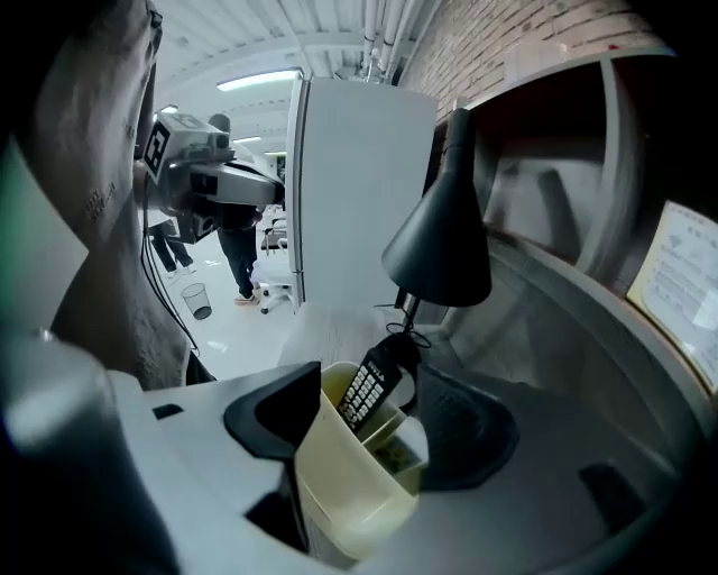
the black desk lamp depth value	16.1 centimetres.
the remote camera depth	18.9 centimetres.
